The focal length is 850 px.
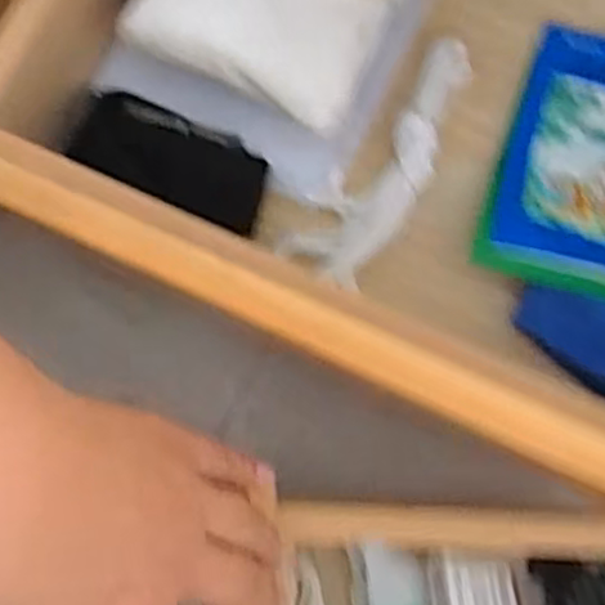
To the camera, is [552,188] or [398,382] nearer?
[398,382]

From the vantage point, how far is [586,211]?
1.474 ft

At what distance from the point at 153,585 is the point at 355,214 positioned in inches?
9.50

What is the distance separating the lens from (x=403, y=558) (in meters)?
0.48

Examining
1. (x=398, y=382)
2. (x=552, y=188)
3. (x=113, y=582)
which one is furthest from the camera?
(x=552, y=188)

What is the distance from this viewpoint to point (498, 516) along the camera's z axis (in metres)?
0.44

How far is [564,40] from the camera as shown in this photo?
0.48m

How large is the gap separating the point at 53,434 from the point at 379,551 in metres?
0.28

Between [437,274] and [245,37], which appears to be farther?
[437,274]

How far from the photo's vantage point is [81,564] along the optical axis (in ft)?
0.82

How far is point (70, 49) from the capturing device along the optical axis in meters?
0.43

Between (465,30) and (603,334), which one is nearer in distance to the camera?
(603,334)

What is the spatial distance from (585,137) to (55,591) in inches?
14.18

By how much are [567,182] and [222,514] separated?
0.26 meters

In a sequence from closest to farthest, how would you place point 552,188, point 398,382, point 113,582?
point 113,582
point 398,382
point 552,188

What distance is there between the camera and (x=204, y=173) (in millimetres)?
465

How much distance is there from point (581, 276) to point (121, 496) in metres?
0.27

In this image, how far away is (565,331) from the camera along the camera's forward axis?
17.06 inches

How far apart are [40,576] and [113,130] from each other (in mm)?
279

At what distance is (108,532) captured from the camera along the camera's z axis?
0.26m

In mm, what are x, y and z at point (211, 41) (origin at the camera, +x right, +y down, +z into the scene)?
(-45, -129, 410)

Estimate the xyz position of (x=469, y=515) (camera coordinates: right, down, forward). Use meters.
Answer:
(0.083, 0.103, 0.435)

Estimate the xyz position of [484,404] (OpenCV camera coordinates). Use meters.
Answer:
(0.070, 0.038, 0.333)
